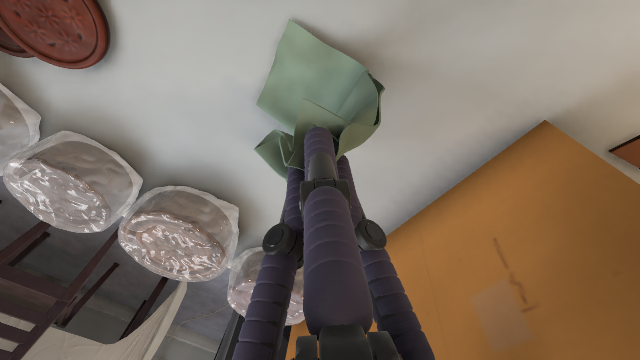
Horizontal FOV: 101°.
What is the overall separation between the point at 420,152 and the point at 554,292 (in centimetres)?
15.0

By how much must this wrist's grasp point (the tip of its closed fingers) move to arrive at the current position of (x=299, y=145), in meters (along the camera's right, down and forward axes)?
(-0.010, -0.011, 0.002)

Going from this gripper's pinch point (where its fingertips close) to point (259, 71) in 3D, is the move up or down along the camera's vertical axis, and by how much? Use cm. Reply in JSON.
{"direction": "up", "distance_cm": 9.1}

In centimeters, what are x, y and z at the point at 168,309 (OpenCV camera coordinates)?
(-89.0, 76.1, 155.3)

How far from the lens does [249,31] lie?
0.218 meters

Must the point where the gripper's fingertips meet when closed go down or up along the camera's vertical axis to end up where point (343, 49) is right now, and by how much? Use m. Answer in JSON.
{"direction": "up", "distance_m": 0.102}

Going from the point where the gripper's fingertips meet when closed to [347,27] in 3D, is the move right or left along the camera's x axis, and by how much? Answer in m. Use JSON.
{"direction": "right", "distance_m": 0.022}

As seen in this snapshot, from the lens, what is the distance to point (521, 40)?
205 mm

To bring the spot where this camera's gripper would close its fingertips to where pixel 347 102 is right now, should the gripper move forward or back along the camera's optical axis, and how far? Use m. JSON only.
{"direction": "forward", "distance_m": 0.051}

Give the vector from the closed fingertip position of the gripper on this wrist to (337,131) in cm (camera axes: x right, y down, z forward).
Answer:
(0.9, -1.8, 0.3)

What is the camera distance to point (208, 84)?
248 millimetres

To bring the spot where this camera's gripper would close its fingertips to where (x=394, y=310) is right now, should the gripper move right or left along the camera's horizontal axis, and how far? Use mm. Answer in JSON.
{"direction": "right", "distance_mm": 24}

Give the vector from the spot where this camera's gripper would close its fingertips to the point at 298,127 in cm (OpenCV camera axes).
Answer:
(-1.1, -2.1, 0.5)

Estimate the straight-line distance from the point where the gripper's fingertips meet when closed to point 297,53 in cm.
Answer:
13.1

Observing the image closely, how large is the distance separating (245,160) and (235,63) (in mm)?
102

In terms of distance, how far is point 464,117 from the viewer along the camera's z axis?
0.803ft

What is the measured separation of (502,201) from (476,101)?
0.298 ft

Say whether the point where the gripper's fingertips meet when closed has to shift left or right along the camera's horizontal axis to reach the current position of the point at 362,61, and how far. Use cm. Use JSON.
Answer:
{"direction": "right", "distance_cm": 3.6}

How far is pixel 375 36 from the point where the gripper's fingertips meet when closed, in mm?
143

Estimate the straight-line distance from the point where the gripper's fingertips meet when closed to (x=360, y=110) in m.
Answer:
0.039
